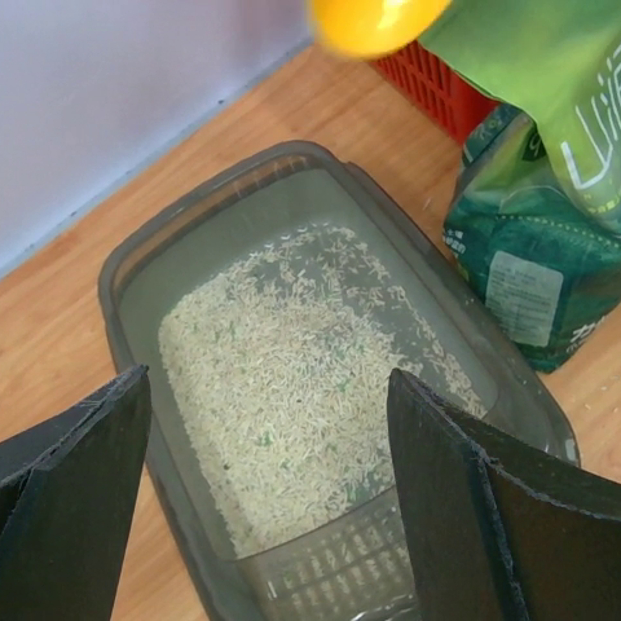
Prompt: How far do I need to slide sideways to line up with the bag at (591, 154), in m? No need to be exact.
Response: 0.16 metres to the right

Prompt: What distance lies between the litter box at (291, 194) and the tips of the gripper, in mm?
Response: 366 millimetres

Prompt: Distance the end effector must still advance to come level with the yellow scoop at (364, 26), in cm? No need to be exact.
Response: 15 centimetres

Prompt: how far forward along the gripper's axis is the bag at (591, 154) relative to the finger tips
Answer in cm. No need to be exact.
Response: 16 centimetres

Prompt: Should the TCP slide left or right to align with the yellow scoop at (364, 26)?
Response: right

